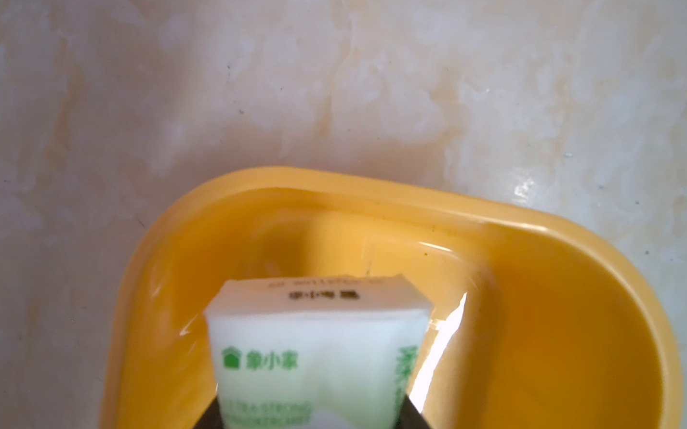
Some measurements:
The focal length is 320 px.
- For the surface at x=249, y=115 and the surface at x=287, y=428, whose distance to the camera is larger?
Options: the surface at x=287, y=428 | the surface at x=249, y=115
- the surface at x=249, y=115
- Tell me if the surface at x=88, y=137 is beyond 6.9 cm from the camera.
Options: Yes | No
- Yes
- What's the distance to the surface at x=429, y=396 from the camera position?
Options: 64.0 cm | 15.7 cm | 129.3 cm | 31.7 cm
- 15.7 cm
- Compute the norm of the vector from the surface at x=468, y=144 to the surface at x=17, y=283.
Options: 23.3 cm | 7.4 cm | 10.9 cm | 15.9 cm
- 23.3 cm
